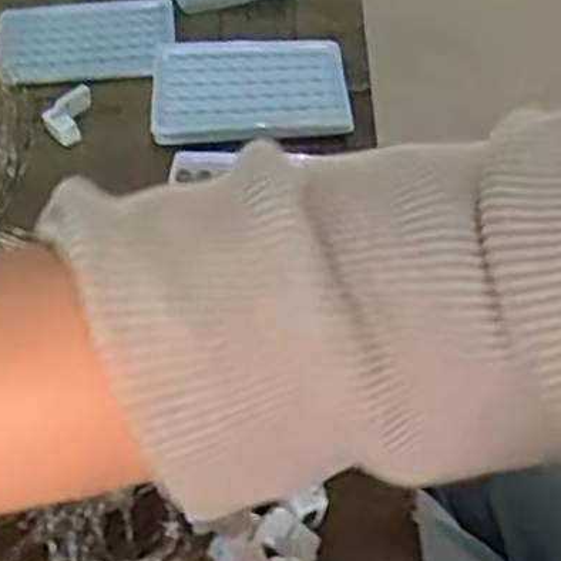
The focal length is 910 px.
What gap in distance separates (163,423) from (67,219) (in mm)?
66

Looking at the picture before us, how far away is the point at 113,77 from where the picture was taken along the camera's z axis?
65.5 cm

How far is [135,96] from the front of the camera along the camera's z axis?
636 mm

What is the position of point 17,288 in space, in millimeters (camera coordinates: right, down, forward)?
(-73, 2, 260)

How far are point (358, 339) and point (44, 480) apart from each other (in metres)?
0.106

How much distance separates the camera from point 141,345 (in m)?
0.248

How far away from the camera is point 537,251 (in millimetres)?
230

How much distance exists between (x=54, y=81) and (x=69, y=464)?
43.5cm

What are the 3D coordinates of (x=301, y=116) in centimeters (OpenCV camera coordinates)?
(1.4, -10.9, 60.4)

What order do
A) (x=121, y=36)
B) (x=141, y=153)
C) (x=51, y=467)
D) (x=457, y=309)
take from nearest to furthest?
1. (x=457, y=309)
2. (x=51, y=467)
3. (x=141, y=153)
4. (x=121, y=36)

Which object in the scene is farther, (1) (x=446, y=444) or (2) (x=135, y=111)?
(2) (x=135, y=111)

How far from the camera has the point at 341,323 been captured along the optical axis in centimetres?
25.1

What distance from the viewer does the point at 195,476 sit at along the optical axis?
0.894 feet

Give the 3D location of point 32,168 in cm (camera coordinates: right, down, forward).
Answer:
(-16.4, -7.4, 60.9)

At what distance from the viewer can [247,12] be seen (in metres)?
0.725

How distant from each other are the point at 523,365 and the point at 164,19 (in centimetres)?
53.0

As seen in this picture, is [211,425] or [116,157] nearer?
[211,425]

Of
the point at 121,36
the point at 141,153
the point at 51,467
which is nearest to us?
the point at 51,467

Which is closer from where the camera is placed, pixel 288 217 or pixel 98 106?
pixel 288 217

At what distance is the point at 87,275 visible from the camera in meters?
0.249

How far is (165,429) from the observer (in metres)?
0.257

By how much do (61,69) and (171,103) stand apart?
0.335ft

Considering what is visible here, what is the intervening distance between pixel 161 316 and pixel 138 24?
19.57 inches
